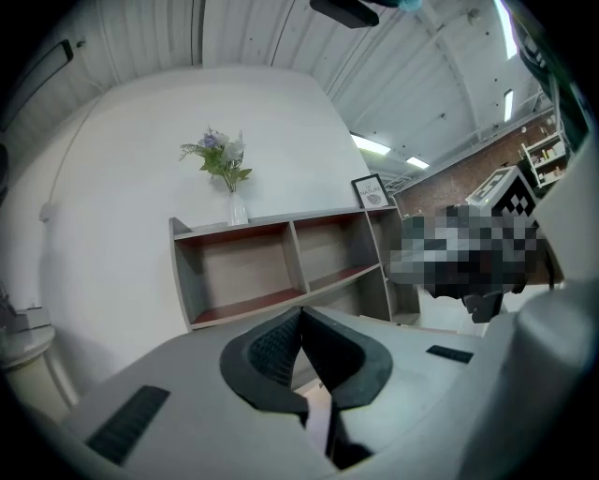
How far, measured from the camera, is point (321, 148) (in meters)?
0.677

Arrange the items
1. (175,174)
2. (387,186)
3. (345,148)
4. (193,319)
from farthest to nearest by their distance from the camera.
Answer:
(387,186), (345,148), (175,174), (193,319)

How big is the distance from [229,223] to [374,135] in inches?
115.73

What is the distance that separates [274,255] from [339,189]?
44.2cm

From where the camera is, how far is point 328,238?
1.864 ft

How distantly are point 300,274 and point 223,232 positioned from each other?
23.0cm

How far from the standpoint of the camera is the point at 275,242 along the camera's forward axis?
0.494 meters

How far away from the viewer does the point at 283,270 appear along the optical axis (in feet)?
1.584

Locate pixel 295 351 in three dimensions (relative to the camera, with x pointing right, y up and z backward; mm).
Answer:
(-3, -87, -94)

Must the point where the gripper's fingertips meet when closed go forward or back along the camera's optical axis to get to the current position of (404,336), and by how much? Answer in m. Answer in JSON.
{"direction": "back", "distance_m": 0.055}

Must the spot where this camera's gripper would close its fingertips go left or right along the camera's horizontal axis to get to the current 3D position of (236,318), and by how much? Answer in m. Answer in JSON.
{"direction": "left", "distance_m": 0.152}

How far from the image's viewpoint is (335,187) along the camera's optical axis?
25.48 inches

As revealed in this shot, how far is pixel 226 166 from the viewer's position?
35.6 centimetres

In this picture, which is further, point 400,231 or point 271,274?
point 400,231

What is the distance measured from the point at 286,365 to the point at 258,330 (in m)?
0.044

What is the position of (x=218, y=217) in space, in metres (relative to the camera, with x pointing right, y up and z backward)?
(-0.273, 0.074, -0.437)

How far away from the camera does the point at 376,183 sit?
64.6 centimetres

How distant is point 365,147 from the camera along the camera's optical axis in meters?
1.746

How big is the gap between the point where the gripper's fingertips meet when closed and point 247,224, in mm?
289

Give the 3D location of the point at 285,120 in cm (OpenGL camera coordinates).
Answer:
(-7.5, 65.4, -63.8)

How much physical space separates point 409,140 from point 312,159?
3344mm

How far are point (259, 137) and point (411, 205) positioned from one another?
542.3cm

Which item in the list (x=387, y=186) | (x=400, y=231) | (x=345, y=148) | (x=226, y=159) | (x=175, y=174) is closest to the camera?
(x=226, y=159)

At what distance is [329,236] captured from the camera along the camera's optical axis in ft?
1.877

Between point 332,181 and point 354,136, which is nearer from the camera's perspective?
point 332,181

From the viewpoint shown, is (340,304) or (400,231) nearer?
(340,304)

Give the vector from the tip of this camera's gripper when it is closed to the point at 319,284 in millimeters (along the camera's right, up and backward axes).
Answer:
(53, -83, -308)
